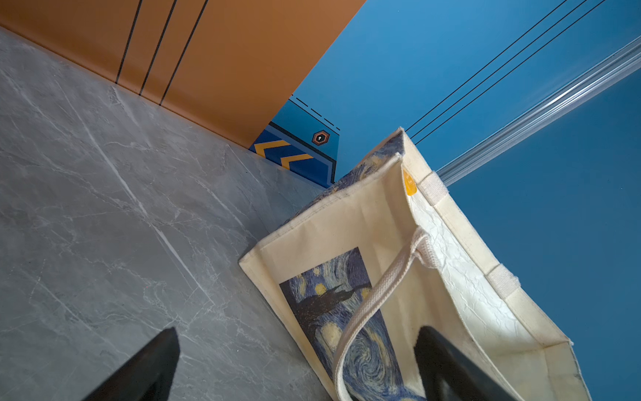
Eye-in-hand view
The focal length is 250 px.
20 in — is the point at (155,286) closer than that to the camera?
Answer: Yes.
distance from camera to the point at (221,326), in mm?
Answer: The depth is 321 mm.
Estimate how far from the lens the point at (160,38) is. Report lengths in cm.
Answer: It's about 39 cm away.
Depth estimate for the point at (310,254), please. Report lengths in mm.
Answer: Its depth is about 319 mm.
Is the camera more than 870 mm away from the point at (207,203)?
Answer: No.
